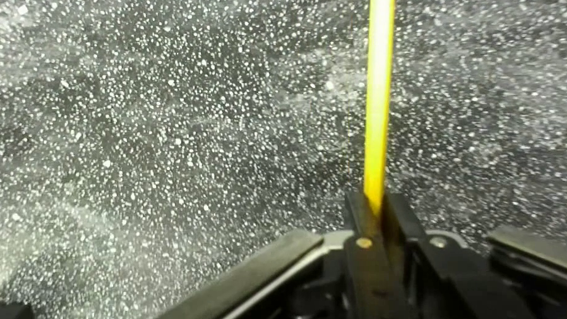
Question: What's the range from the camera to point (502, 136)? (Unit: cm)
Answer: 32.2 cm

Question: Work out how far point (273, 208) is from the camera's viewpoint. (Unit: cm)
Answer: 34.5 cm

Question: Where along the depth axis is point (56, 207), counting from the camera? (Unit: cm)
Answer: 34.8 cm

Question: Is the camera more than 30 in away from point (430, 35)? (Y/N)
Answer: N

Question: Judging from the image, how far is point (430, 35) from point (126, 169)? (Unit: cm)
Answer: 23.5 cm

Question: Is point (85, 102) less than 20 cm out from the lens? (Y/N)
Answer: N

